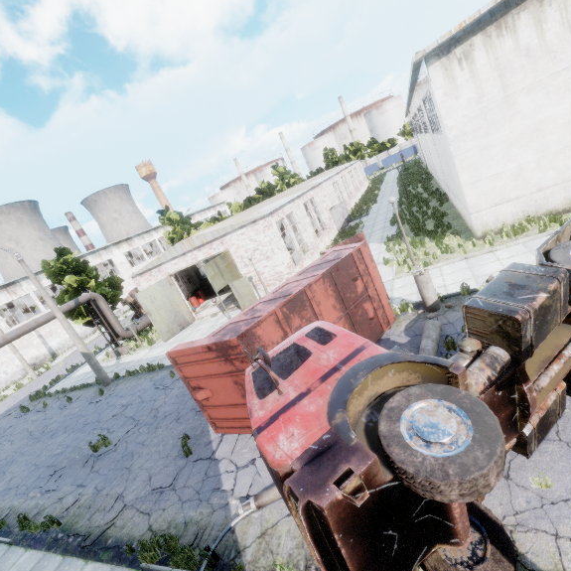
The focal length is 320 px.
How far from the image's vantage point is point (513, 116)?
1245cm

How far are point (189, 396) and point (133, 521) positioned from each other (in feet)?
17.1

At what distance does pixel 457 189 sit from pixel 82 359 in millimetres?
32750

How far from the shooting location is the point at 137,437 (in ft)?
39.2

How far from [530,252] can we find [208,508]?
13.2 meters

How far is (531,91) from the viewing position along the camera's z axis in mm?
12001

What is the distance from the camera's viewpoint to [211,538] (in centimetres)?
672

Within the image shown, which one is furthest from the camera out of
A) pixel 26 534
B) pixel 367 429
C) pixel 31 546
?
pixel 26 534

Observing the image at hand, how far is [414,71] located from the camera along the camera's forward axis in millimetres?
14606

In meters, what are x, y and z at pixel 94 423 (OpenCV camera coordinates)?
(-8.98, 6.49, 14.89)

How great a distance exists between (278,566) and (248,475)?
2.44m

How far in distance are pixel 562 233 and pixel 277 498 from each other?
782cm

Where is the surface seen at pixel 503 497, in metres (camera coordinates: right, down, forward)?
(3.48, 3.37, 5.12)

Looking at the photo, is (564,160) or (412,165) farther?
(412,165)

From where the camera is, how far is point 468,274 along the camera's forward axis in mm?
12141

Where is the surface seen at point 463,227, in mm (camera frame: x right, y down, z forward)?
(9447, -3070, 17001)

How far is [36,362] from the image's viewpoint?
35380mm

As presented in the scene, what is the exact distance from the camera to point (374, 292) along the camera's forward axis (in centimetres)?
1077

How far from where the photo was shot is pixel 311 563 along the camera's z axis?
5451 mm

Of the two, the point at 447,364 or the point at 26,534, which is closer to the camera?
the point at 447,364

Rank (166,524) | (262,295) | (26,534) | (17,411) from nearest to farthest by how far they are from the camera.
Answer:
1. (166,524)
2. (26,534)
3. (262,295)
4. (17,411)

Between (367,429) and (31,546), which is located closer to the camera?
(367,429)

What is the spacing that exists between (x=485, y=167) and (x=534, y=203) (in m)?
2.54
